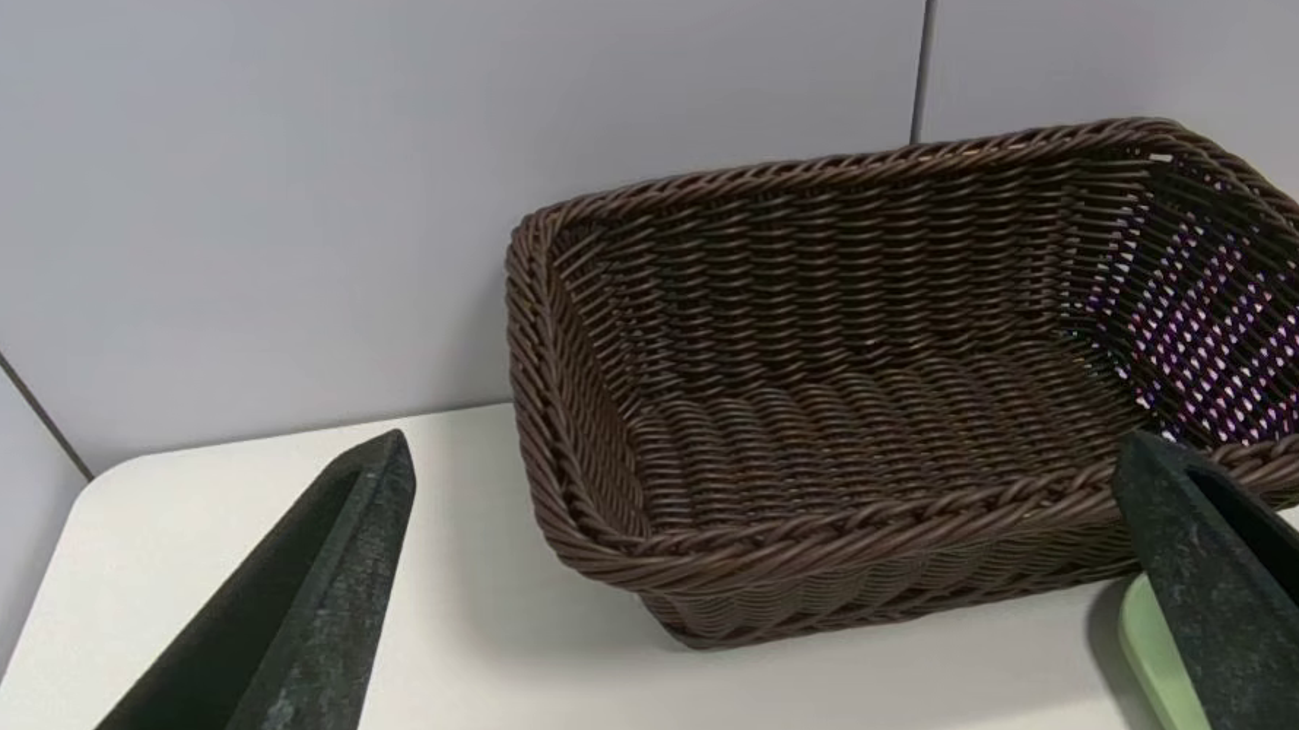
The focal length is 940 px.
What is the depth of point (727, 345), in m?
0.429
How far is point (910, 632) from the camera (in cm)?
35.8
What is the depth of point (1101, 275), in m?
0.431
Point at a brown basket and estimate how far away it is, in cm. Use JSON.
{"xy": [853, 348], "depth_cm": 44.0}
